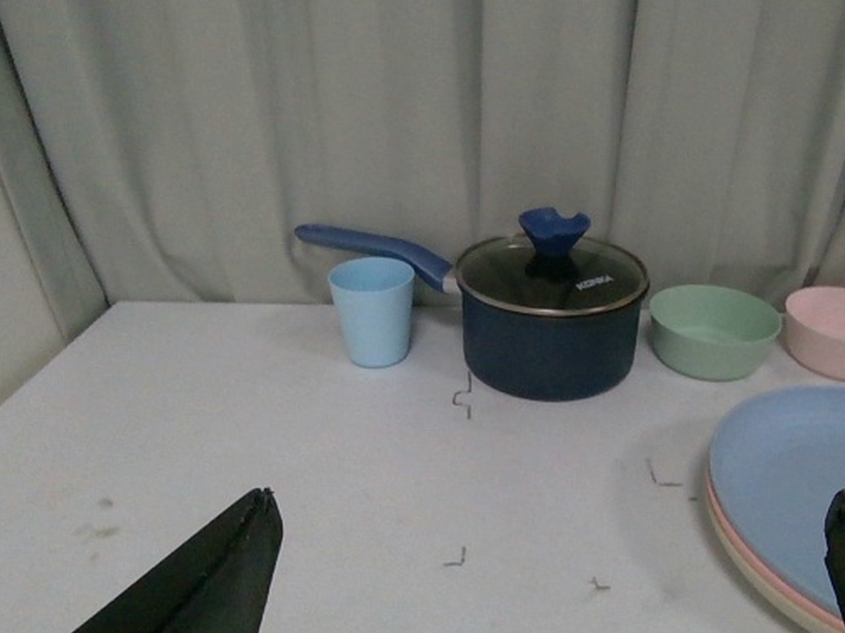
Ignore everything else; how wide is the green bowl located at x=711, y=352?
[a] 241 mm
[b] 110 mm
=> [b]
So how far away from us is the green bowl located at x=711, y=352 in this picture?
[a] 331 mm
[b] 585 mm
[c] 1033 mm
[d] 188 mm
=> [b]
